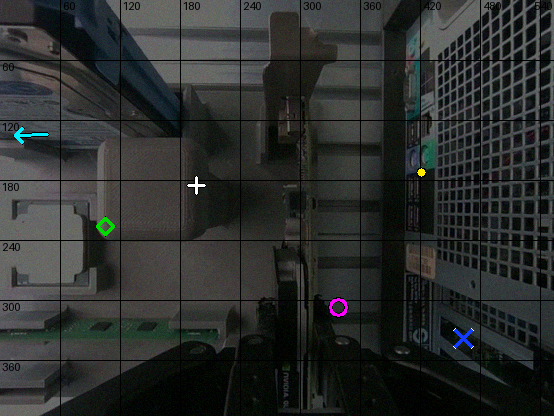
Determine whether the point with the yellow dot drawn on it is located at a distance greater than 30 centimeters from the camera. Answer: No
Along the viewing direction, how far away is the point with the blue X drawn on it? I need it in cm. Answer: 19.2 centimeters
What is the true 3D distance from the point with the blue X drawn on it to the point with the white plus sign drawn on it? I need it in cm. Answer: 18.0 centimeters
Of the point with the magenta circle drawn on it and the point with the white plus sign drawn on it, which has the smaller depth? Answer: The point with the white plus sign drawn on it
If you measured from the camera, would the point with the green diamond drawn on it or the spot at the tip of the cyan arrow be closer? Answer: The point with the green diamond drawn on it
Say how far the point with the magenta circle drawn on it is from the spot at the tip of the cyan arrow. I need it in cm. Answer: 22.4 centimeters
